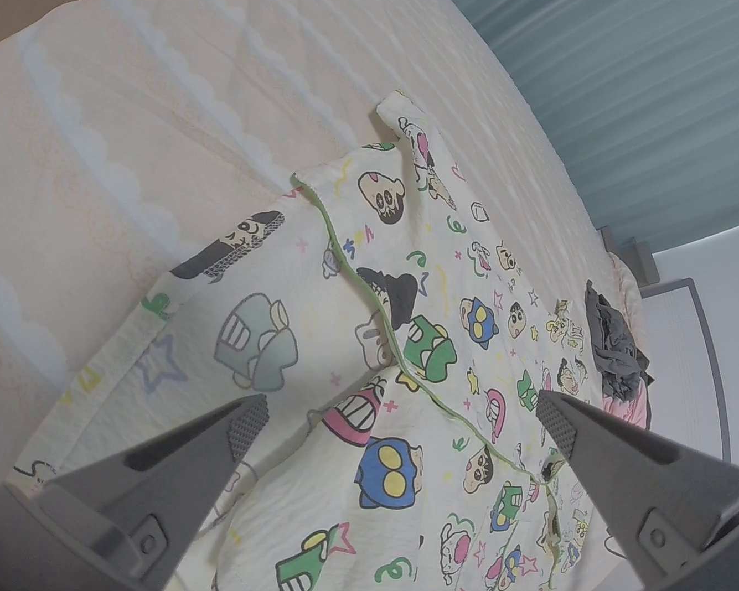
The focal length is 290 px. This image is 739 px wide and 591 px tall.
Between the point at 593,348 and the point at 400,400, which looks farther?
the point at 593,348

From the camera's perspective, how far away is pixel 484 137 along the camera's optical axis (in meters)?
0.396

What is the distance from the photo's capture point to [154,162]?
4.76 inches

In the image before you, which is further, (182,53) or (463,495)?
(463,495)

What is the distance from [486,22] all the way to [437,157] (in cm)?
125.2

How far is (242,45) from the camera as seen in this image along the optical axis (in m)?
0.161

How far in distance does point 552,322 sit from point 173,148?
46.5 cm

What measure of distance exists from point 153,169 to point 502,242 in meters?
0.343

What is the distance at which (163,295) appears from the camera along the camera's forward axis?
0.114m

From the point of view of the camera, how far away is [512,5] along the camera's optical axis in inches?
28.63

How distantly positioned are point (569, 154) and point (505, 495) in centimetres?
160.6

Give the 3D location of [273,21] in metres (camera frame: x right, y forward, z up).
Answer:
(-0.095, 0.183, 0.240)

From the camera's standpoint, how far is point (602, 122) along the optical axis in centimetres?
95.2

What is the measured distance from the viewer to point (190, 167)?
0.133 meters

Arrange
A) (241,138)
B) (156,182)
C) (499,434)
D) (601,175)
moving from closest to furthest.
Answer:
(156,182) < (241,138) < (499,434) < (601,175)

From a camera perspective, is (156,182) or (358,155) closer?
(156,182)

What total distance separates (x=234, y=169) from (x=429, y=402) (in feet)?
0.626

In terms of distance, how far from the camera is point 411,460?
15.9 cm

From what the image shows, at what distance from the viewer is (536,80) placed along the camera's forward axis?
951mm

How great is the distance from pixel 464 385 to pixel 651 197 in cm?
188.4

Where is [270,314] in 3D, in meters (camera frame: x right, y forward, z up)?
(-0.050, 0.143, -0.010)

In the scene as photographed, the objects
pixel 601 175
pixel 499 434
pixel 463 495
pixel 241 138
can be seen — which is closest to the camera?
pixel 241 138

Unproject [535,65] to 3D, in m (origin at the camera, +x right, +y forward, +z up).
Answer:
(0.729, 0.897, 1.020)
